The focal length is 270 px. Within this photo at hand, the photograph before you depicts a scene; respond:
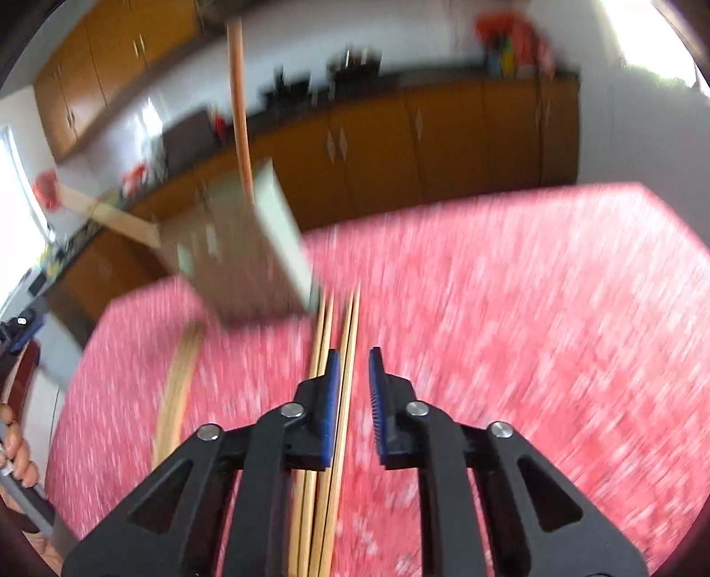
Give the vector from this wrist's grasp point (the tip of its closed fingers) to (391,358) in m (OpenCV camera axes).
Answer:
(0.029, 0.021, 0.090)

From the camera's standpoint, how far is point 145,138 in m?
1.368

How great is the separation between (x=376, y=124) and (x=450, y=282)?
1.126 meters

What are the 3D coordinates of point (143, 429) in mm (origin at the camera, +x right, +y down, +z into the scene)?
(-242, 161, 212)

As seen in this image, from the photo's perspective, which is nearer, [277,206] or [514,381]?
[514,381]

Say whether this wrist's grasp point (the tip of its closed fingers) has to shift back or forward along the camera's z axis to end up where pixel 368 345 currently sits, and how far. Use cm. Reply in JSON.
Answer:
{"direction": "forward", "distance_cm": 10.5}

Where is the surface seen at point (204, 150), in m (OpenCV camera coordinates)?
(-0.852, -0.785, 1.241)

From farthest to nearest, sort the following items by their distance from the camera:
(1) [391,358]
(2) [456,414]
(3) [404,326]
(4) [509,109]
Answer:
(4) [509,109]
(3) [404,326]
(1) [391,358]
(2) [456,414]

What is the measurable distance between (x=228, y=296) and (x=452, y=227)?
27.6 centimetres

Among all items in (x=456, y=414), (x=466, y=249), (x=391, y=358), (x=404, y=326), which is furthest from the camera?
(x=466, y=249)

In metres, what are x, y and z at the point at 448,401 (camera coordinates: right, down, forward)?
(0.068, 0.082, 0.178)

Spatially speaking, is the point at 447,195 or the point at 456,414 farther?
the point at 447,195

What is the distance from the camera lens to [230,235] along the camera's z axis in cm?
20.1

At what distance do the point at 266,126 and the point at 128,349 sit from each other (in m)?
1.117

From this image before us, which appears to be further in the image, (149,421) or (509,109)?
(509,109)

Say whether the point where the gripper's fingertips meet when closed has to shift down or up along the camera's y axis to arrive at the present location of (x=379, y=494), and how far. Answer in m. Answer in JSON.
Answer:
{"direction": "down", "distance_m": 0.098}

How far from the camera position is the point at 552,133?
3.533 ft

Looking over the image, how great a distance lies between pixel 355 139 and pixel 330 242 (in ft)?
3.290

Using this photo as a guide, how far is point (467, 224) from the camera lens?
12.81 inches

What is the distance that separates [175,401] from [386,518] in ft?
0.783

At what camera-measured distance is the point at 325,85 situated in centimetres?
123.4

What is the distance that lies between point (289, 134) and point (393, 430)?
4.301ft

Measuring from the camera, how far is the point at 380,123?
110.1 centimetres

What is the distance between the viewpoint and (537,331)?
0.194m

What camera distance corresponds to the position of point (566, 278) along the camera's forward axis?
22.1 cm

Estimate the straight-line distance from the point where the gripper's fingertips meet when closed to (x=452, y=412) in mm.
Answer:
96

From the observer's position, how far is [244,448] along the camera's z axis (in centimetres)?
6.4
